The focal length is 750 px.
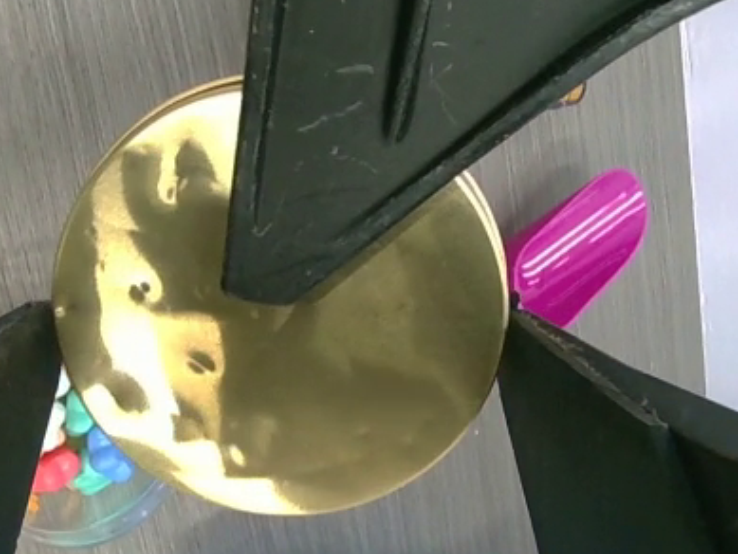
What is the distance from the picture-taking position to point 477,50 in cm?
10.9

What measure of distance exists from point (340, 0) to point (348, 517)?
356 millimetres

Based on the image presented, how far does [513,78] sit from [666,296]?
1.744 ft

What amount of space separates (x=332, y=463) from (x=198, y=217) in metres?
0.053

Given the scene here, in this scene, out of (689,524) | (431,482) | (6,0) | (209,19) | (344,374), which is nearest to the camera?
(689,524)

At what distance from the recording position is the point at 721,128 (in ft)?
1.909

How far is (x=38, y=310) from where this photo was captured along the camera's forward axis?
0.442ft

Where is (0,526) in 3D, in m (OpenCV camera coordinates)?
(-0.059, 0.040, 0.116)

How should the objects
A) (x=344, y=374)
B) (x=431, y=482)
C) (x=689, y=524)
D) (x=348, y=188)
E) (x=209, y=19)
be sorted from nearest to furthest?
1. (x=689, y=524)
2. (x=348, y=188)
3. (x=344, y=374)
4. (x=209, y=19)
5. (x=431, y=482)

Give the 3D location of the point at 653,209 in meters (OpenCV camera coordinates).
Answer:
(0.212, -0.051, 0.579)

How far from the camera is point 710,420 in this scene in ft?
0.307

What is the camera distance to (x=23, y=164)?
0.289 metres

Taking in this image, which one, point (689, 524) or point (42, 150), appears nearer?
point (689, 524)

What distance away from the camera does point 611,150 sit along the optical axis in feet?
1.771

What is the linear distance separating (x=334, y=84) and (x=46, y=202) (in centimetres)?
22.8

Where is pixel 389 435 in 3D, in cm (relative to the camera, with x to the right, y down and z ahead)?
(0.4, 2.9, 13.9)

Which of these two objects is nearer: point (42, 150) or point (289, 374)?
point (289, 374)

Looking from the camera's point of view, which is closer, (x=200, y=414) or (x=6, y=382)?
(x=6, y=382)

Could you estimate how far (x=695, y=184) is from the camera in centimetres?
61.0

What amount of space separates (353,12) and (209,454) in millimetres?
84

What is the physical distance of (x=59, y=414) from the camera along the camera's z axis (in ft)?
0.870

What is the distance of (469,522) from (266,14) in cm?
43.0

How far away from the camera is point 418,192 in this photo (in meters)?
0.116
